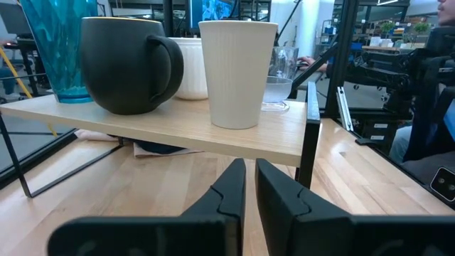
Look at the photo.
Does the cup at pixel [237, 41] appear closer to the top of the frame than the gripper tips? yes
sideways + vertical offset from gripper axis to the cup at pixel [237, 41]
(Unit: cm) 0.3 to the left / 6.0 up
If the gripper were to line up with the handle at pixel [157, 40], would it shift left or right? left
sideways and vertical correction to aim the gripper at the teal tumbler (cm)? 23.1 to the left / 9.4 up
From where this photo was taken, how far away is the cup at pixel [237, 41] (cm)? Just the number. 20.8
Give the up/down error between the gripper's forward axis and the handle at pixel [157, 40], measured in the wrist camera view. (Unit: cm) 6.2 up
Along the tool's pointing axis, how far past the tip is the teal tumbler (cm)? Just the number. 22.1
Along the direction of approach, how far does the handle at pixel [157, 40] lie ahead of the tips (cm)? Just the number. 16.5
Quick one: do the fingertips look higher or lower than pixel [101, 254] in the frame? higher
